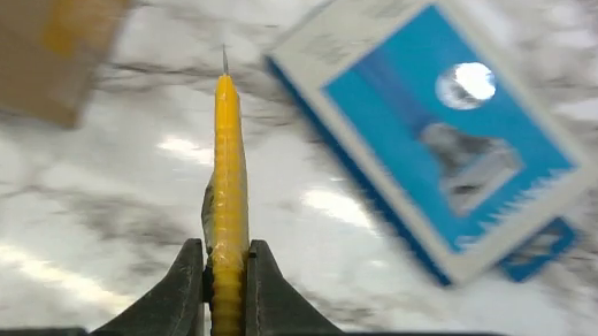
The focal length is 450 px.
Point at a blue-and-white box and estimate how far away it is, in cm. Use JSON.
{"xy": [449, 140], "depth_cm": 27.8}
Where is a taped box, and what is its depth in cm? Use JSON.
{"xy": [1, 6], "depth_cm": 21.4}
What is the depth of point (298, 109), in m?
0.313
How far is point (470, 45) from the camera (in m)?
0.278
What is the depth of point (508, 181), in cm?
27.1
